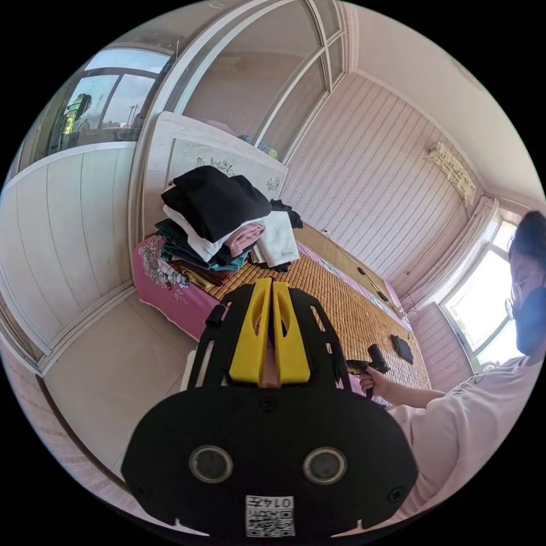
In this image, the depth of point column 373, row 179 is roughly 170.1 cm.
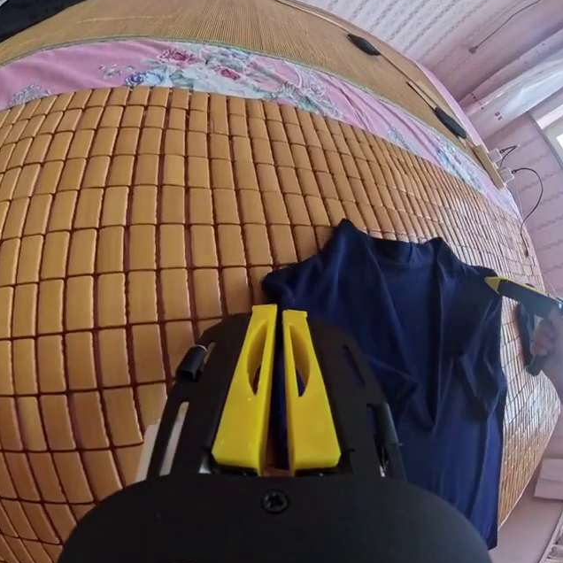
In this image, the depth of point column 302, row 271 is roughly 22.2 cm.
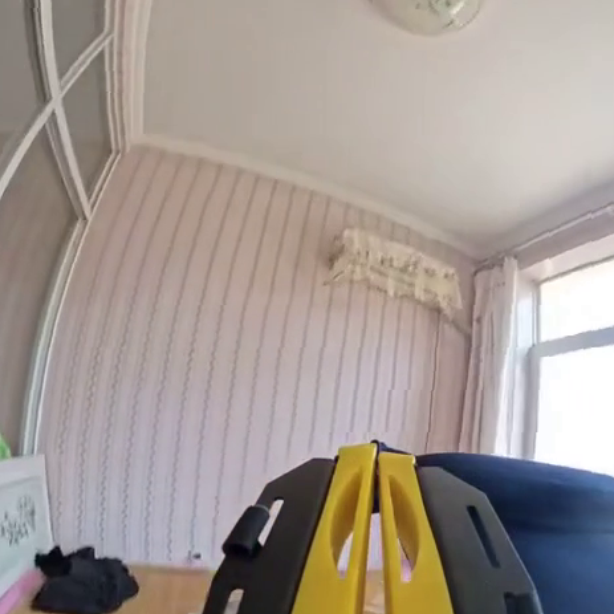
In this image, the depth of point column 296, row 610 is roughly 5.6 cm.
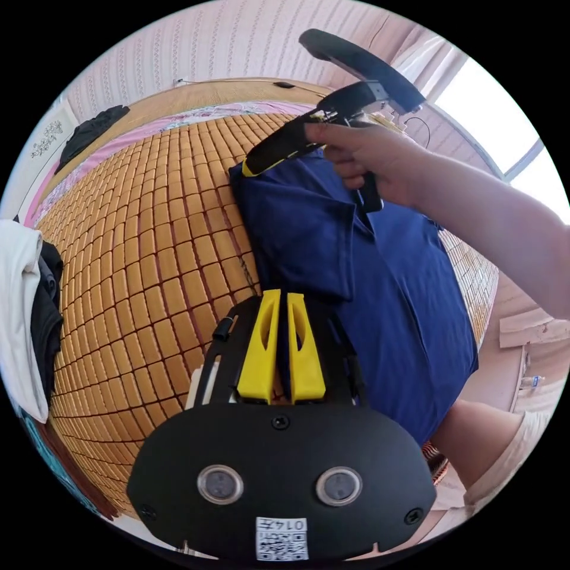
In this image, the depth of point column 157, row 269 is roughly 16.3 cm.
